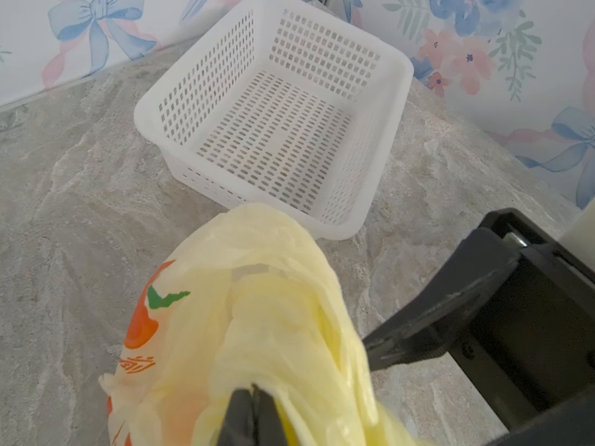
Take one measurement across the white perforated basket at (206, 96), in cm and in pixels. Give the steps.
True span ≈ 26.7 cm
Edge pixels: (174, 62), (386, 160)
Apparent span = √((386 - 174)² + (160 - 62)²) = 234 px
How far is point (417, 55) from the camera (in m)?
0.735
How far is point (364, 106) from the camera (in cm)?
58.4
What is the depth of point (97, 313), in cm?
37.7
